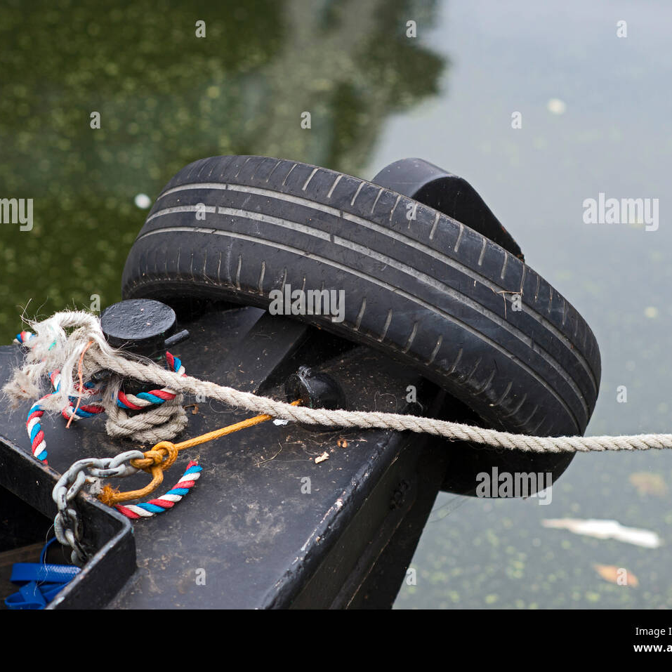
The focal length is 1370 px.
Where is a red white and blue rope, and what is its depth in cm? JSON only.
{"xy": [88, 408], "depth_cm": 160.6}
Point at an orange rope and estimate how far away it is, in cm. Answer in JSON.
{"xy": [169, 458], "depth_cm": 153.3}
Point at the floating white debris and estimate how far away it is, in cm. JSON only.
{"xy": [605, 531], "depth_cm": 222.1}
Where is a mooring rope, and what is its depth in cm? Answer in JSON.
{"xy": [114, 402], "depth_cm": 157.5}
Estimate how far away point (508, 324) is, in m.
1.613
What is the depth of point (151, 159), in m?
3.032
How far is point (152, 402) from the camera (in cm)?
156.0
